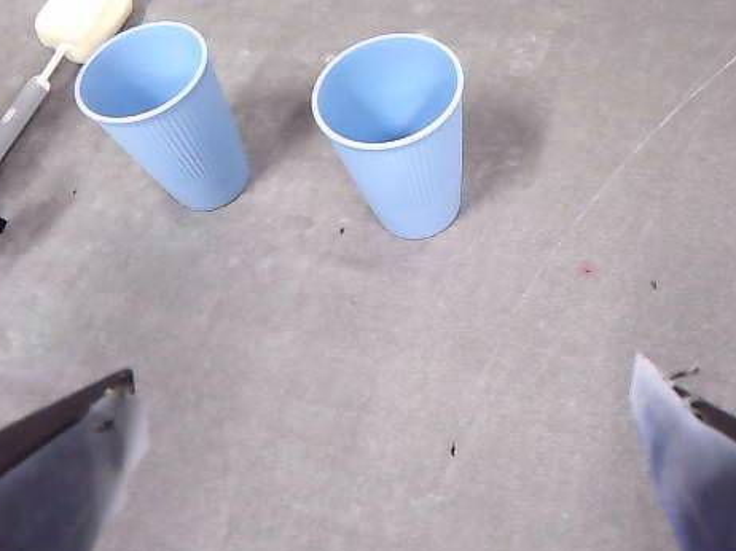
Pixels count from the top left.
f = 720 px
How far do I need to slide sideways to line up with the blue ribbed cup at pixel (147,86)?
Close to 16.0cm left.
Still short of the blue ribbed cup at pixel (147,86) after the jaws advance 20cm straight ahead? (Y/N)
Y.
